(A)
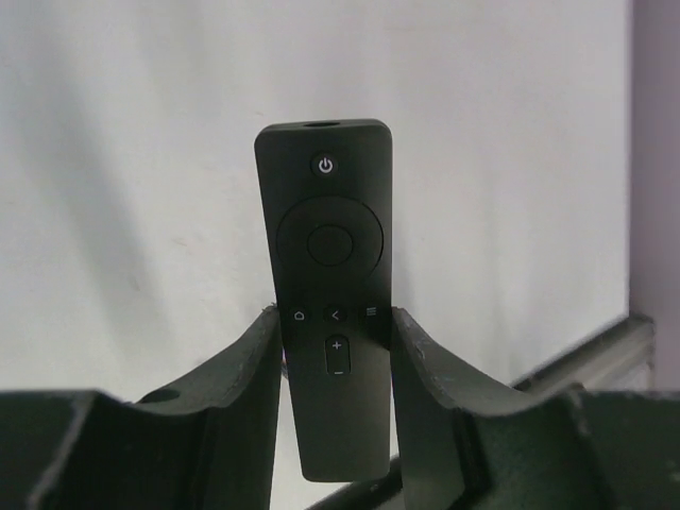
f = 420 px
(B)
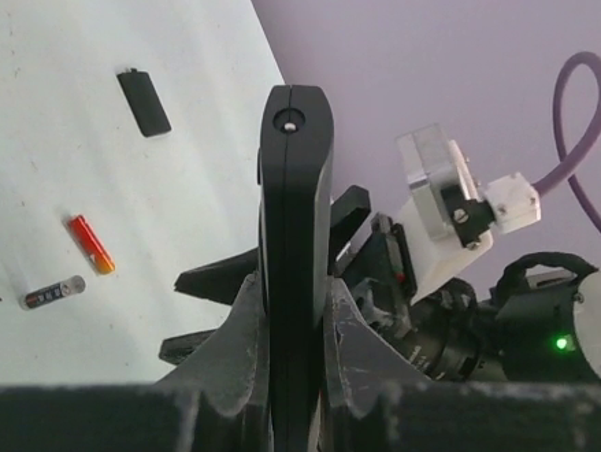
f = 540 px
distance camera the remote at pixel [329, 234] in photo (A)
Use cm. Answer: 12.5 centimeters
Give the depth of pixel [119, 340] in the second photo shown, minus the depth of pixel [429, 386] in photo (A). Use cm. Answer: 27.6 centimeters
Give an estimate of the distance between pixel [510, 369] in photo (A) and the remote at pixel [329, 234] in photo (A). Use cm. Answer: 44.3 centimeters
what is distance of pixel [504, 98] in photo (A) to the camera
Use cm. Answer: 42.5 centimeters
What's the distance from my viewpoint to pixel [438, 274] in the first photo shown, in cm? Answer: 41.0 centimeters
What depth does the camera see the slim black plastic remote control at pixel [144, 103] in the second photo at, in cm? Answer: 45.3 centimeters
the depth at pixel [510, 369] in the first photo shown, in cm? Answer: 49.3 centimeters
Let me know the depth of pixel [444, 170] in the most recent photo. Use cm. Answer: 23.5 centimeters
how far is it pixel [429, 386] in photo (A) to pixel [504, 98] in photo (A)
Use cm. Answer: 41.9 centimeters
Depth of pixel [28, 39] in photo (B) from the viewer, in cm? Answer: 36.2 centimeters
